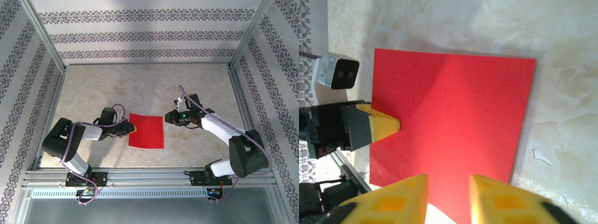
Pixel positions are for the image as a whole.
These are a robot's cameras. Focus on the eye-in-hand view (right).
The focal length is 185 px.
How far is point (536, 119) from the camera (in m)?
0.15
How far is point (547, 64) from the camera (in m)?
0.14
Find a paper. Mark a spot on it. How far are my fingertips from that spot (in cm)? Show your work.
Where the fingertips would meet: pixel (449, 183), depth ≈ 9.3 cm
Paper: pixel (453, 112), depth ≈ 20.3 cm
Forward = object depth − fingertip depth = 20.3 − 9.3 = 11.0 cm
Right of the fingertips ≈ 0.5 cm
Down from the fingertips ≈ -3.7 cm
Distance = √(forward² + right² + down²) = √(11.0² + 0.5² + (-3.7)²) = 11.6 cm
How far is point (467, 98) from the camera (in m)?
0.19
